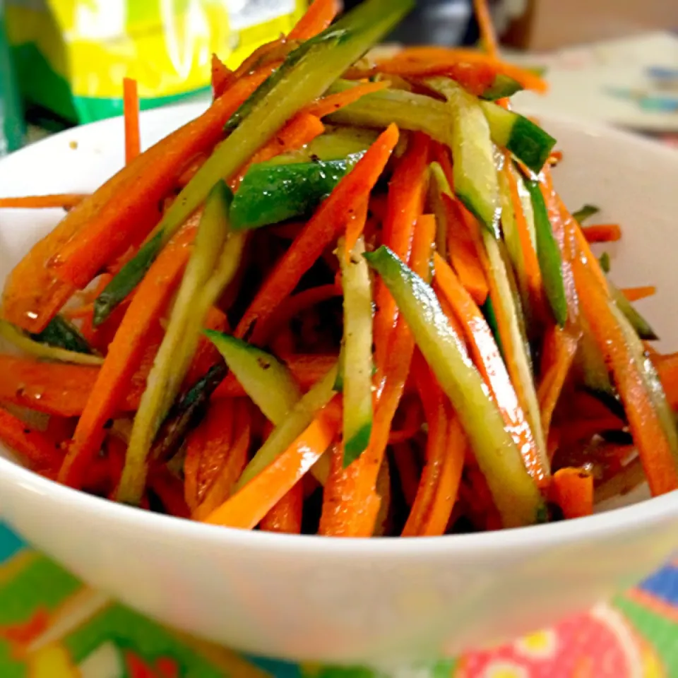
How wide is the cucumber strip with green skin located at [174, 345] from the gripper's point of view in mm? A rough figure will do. 6
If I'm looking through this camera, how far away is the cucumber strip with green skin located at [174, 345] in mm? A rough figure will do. 203
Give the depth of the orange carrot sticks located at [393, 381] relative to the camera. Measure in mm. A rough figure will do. 195
